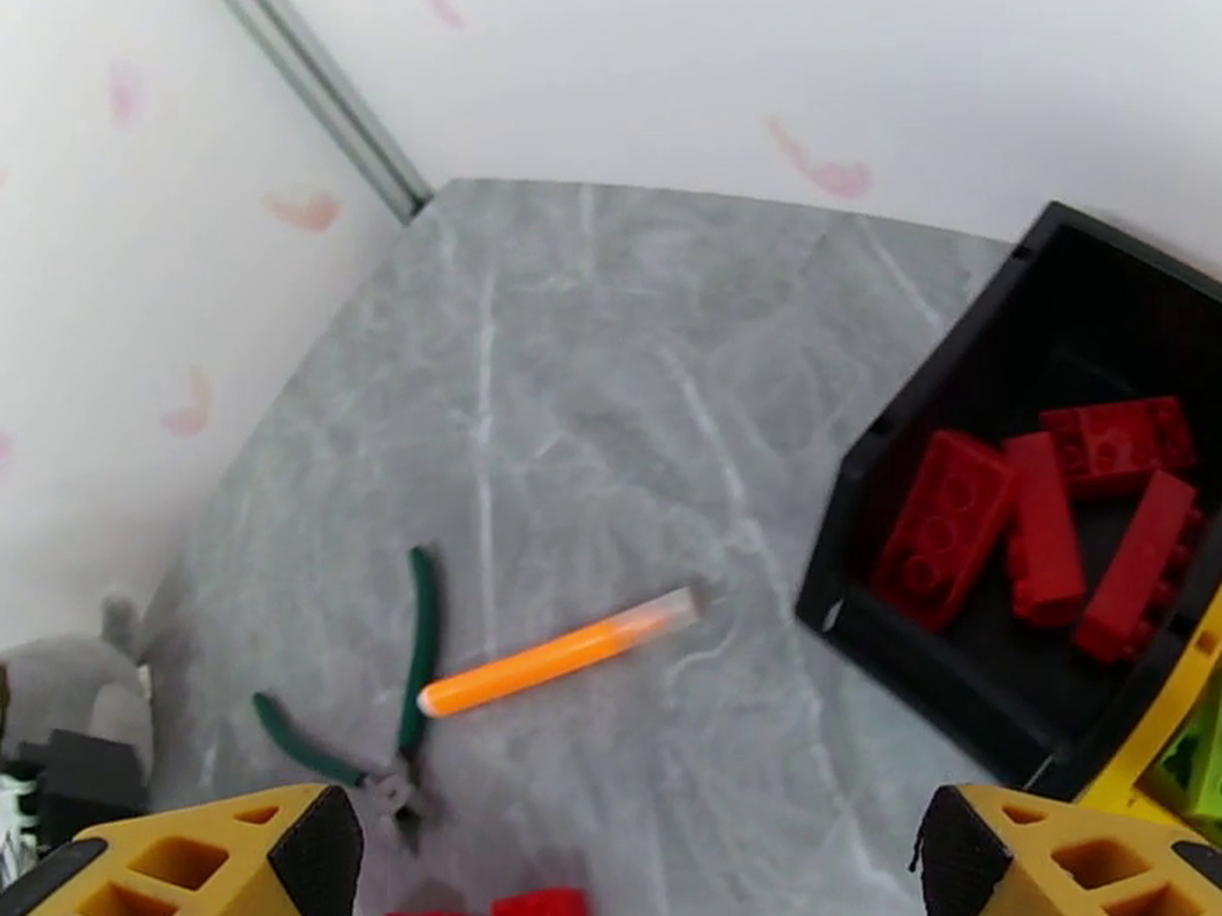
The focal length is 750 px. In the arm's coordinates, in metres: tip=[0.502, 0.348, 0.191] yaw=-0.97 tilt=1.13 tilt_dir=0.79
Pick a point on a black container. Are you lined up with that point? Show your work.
Black container: at (869, 506)
Going straight down, the gripper lands at: (833, 875)
Offset right in the image ~ 0.032 m
Offset up in the image ~ 0.109 m
Image right, in the arm's axes = (cos(yaw), sin(yaw)) = (cos(-0.97), sin(-0.97)) = (0.565, -0.825)
Image up, in the arm's axes = (-sin(yaw), cos(yaw)) = (0.825, 0.565)
Move = offset right * image right + offset up * image up = 0.032 * (0.565, -0.825) + 0.109 * (0.825, 0.565) = (0.108, 0.035) m
New position = tip + move = (0.502, 0.348) + (0.108, 0.035) = (0.610, 0.383) m
Distance to move = sqrt(0.108**2 + 0.035**2) = 0.114 m
Lined up (within 0.02 m)? 0.114 >= 0.02, so no
